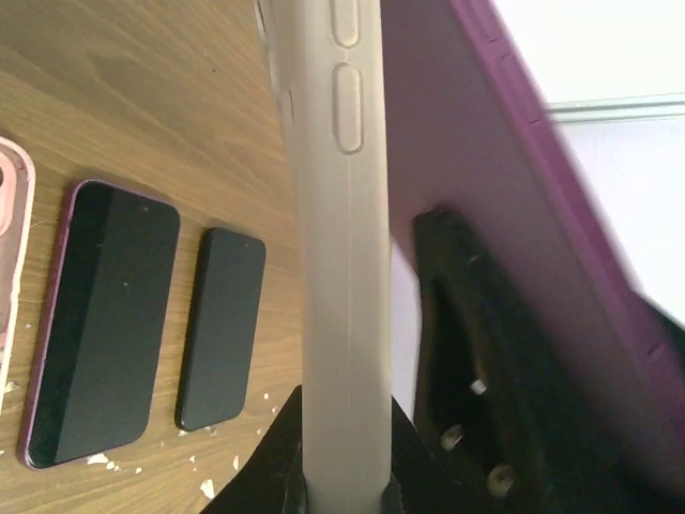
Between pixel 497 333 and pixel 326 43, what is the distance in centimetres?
6.3

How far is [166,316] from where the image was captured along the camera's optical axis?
0.28 metres

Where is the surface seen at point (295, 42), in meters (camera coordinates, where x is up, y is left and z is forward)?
(0.030, 0.006, 0.058)

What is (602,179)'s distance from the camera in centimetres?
67.2

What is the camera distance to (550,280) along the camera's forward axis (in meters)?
0.09

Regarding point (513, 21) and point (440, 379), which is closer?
point (440, 379)

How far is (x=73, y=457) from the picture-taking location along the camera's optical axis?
21.6 cm

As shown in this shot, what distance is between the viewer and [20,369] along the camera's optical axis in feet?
0.65

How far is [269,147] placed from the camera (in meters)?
0.37

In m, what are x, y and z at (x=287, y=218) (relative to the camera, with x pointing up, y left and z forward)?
(0.041, 0.052, 0.408)

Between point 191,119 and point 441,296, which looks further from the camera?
point 191,119

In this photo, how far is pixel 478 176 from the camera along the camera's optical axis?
0.10 meters

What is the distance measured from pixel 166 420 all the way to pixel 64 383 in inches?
3.49

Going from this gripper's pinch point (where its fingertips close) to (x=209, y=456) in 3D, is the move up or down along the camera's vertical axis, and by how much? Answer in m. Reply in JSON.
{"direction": "down", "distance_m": 0.117}

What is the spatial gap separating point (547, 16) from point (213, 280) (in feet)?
1.63

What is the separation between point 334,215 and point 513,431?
62 millimetres

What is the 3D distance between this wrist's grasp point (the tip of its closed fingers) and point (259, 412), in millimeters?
316

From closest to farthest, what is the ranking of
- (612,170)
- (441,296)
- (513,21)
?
1. (441,296)
2. (513,21)
3. (612,170)

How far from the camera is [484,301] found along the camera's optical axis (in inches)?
3.48

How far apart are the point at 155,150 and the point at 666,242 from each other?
708 mm

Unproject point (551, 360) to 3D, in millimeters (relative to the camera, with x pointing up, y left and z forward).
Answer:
(-21, -45, 88)

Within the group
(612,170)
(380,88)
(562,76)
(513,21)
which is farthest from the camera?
(612,170)

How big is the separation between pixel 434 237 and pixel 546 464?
5.2 centimetres

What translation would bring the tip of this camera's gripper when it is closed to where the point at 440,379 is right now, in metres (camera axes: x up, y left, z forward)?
(0.000, -0.028, 0.025)

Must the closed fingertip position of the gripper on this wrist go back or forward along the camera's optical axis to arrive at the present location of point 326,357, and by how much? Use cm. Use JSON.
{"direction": "back", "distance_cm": 3.9}

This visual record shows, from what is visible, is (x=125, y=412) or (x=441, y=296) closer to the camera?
(x=441, y=296)

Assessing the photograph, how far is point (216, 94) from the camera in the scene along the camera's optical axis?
308mm
